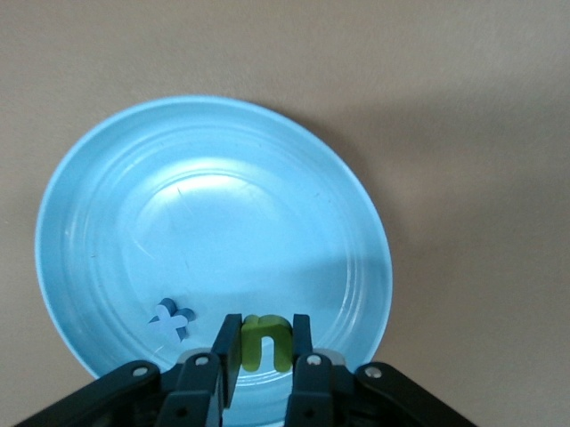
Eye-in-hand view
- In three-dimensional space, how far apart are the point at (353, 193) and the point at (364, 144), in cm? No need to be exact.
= 3
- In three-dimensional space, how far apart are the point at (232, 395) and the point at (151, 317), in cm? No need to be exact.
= 11
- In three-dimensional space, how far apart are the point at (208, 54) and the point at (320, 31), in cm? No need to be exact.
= 6
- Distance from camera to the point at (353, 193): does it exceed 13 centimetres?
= Yep.
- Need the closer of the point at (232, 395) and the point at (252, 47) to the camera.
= point at (232, 395)
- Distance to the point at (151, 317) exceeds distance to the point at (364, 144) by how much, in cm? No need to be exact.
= 4
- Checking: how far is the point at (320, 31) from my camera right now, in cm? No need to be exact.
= 18
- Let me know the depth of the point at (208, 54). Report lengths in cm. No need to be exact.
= 18
